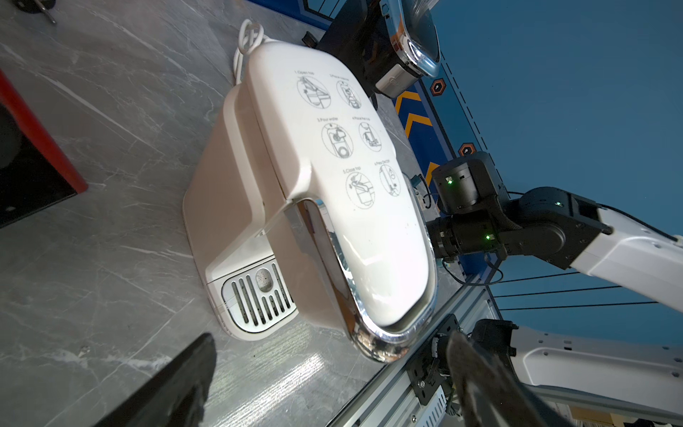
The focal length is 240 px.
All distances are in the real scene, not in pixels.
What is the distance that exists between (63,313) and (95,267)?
40mm

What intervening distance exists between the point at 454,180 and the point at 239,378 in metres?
0.34

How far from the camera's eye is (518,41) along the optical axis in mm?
560

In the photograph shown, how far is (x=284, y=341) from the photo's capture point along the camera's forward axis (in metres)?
0.32

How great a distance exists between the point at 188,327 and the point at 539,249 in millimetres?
406

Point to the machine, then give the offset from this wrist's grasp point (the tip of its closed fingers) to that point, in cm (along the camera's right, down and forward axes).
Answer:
(332, 178), offset (-0.1, -6.7, 3.9)

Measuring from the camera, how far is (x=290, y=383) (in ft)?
1.00

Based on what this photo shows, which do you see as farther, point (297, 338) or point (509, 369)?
point (509, 369)

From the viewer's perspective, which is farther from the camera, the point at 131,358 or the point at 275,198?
the point at 131,358

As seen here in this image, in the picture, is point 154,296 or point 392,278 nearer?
point 392,278

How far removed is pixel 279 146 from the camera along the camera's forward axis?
0.13m

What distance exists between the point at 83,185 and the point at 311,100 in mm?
262

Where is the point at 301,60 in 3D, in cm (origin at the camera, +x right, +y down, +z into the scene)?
(-2.1, -8.9, 15.3)

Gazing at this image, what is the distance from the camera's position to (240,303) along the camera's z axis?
284mm

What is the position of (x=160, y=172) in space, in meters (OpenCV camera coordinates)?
(-0.215, -0.043, 0.295)

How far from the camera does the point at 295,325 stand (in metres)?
0.33

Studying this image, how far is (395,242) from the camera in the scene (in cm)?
14.7

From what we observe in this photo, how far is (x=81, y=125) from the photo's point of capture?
0.867 feet
